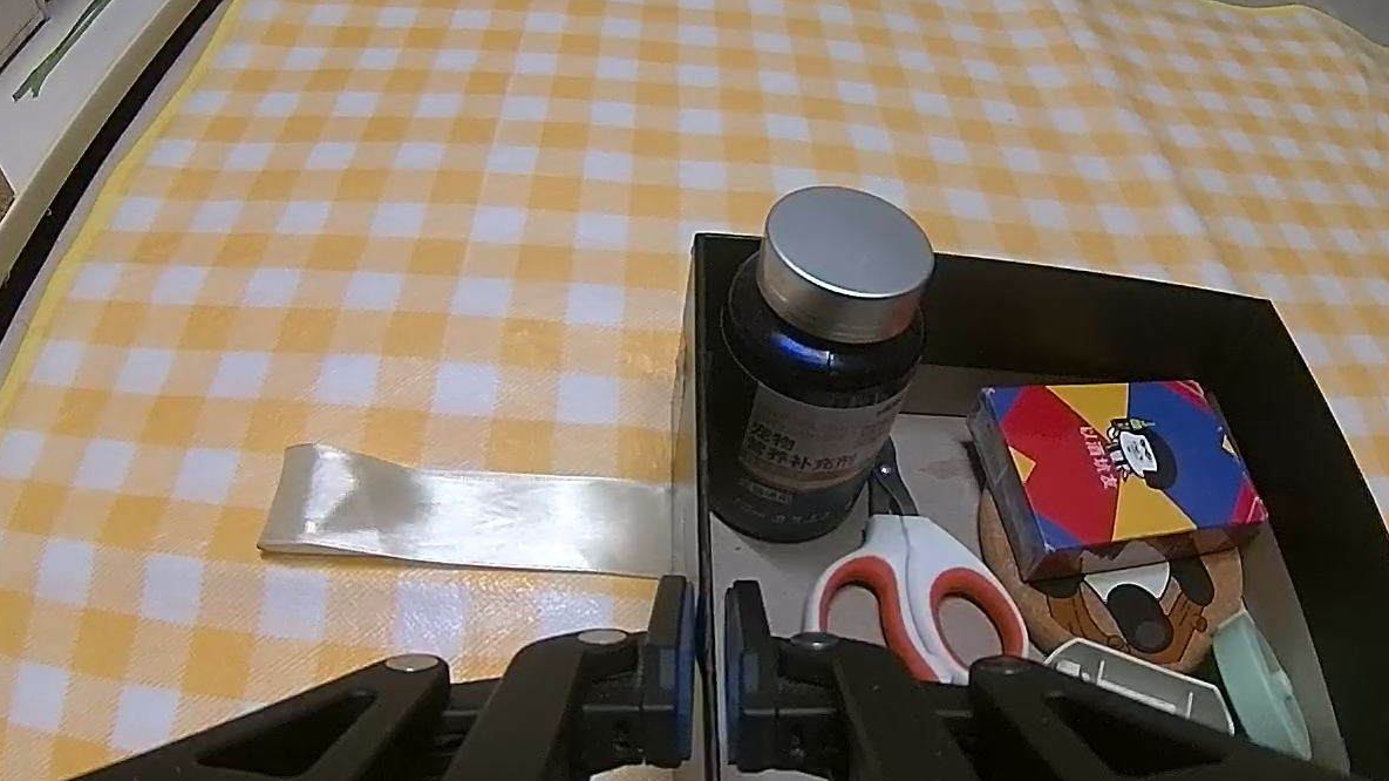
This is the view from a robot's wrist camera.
Determine the distance from the silver cap at (846,262) to the yellow checked cloth at (410,219).
Answer:
0.197 m
What's the minimum gripper opening that fits around the silver cap at (846,262)?
Answer:
0.038 m
What's the camera's distance to the black box at (996,319)?
Answer:
0.263 m
